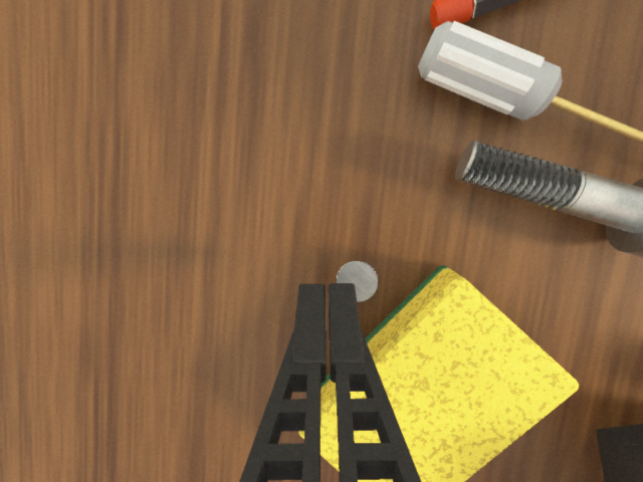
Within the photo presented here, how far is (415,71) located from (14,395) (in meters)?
0.266

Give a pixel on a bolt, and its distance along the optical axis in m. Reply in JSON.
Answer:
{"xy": [560, 191], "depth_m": 0.109}

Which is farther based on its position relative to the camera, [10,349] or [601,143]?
[10,349]

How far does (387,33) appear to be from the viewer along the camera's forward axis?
0.428 feet

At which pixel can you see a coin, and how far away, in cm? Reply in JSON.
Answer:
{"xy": [360, 277], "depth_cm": 14.1}

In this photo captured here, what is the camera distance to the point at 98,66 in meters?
0.147

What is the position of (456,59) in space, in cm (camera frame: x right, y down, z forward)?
(4.8, -6.4, 11.0)

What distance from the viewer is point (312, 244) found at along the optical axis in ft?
0.472

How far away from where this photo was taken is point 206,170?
146mm

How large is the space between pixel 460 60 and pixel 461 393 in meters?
0.120

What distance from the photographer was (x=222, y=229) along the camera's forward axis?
0.148m

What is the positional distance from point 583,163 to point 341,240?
0.103 metres

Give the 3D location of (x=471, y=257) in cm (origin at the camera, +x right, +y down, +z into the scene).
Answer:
(6.5, 0.7, 13.6)

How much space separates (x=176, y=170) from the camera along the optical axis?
148 mm

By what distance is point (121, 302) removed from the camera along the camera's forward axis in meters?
0.159

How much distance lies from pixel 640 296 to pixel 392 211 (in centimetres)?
10.7

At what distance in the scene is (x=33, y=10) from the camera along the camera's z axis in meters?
0.149

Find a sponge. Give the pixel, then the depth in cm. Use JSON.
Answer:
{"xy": [453, 380], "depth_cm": 11.5}

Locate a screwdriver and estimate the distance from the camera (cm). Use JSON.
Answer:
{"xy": [501, 75], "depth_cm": 10.8}
